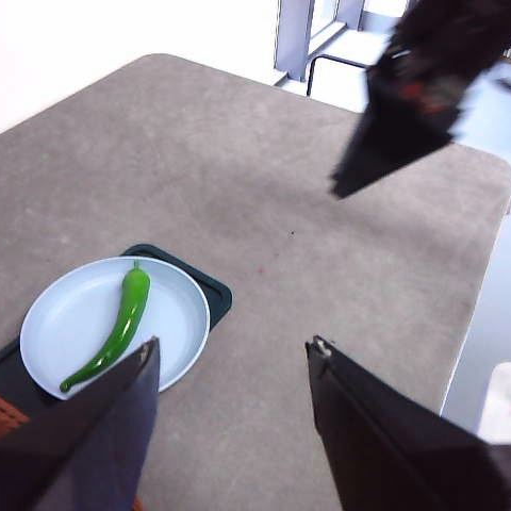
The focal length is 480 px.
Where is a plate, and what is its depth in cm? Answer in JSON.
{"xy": [70, 319], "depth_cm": 56.1}
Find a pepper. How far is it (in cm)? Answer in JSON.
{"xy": [136, 281], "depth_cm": 58.1}
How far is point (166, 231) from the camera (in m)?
0.68
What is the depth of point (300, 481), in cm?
44.5
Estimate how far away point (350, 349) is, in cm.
55.0
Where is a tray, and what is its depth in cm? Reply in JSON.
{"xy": [4, 373], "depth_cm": 50.9}
